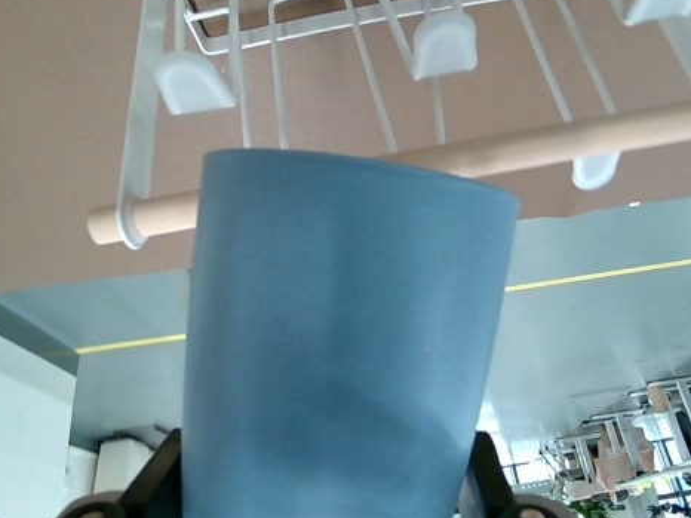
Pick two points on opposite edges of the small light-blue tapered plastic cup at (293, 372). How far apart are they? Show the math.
Real size: about 6.3 cm
Edges: (185, 359), (482, 395)
Apparent size = sqrt((482 - 185)^2 + (395 - 359)^2) = 299 px
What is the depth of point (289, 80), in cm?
39.7
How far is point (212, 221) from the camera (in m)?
0.113
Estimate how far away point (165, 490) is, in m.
0.128
